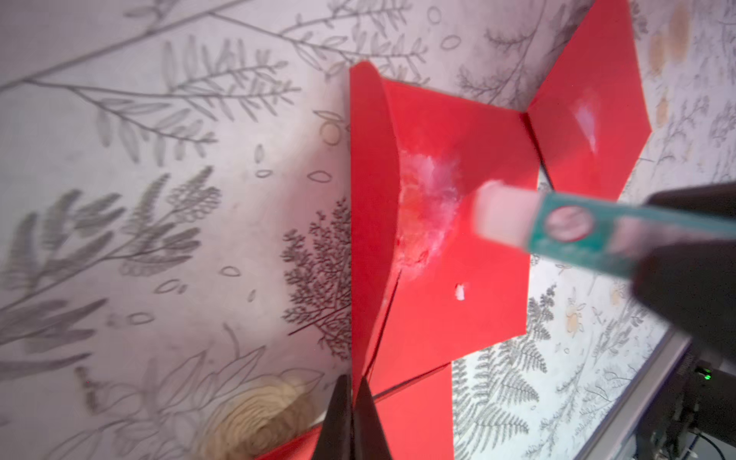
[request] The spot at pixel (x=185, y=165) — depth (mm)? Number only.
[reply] 69
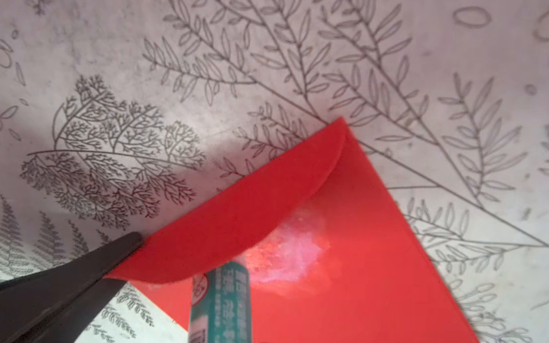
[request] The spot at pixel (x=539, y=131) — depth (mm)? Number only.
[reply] 95
